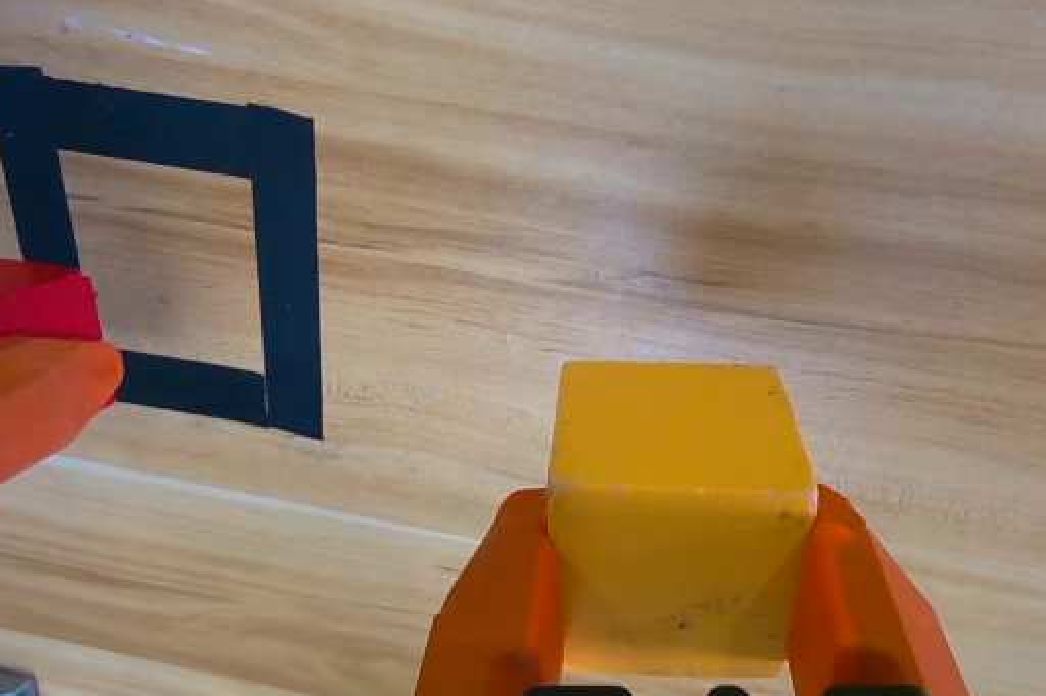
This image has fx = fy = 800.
If the photo were rotated a quarter turn counterclockwise, would the black tape square end up nearer the bottom or top? bottom
If the camera fired its flash, would the black tape square catch less of that light than the yellow cube at pixel (x=681, y=482)? yes
Would a camera move just long enough to touch the black tape square be too short to touch the yellow cube at pixel (x=681, y=482)? no
For someone standing behind the camera and looking the same way, is the yellow cube at pixel (x=681, y=482) to their left or right? right
From the camera's view, to catch the yellow cube at pixel (x=681, y=482) before it topples sideways into the black tape square, put the support on its left or right side? left
